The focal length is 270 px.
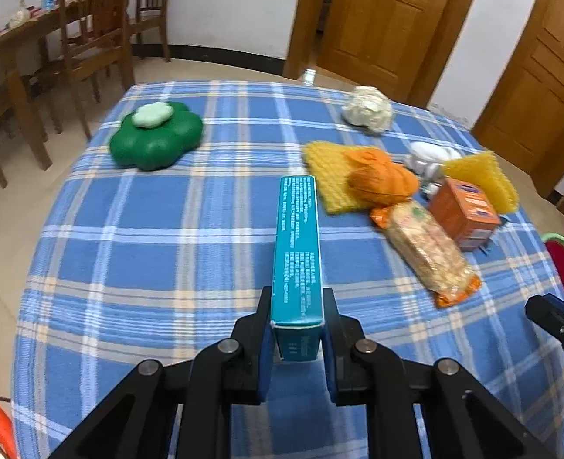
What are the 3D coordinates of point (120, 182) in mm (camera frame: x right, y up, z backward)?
(-144, 41, -206)

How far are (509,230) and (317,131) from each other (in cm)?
26.1

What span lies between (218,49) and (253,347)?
2077mm

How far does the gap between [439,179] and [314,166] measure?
0.431 ft

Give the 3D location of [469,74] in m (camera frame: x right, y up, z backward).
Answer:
(1.120, 0.945, -1.127)

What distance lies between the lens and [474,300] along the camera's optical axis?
177 mm

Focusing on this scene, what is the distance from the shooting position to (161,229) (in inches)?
7.28

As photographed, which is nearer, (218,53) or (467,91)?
(467,91)

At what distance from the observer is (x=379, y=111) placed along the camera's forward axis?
10.63 inches

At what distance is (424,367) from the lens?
6.7cm

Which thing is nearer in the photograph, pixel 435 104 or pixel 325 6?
pixel 435 104

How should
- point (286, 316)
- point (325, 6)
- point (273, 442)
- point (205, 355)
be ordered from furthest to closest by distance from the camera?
point (325, 6), point (273, 442), point (286, 316), point (205, 355)

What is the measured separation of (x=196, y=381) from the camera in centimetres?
6.2

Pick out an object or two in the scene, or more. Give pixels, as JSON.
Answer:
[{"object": "yellow foam mesh sheet", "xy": [326, 172]}]

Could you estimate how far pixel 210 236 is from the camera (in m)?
0.187

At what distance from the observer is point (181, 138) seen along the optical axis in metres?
0.221

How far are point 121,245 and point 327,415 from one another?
0.580ft

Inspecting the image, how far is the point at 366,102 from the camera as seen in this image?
0.883 ft
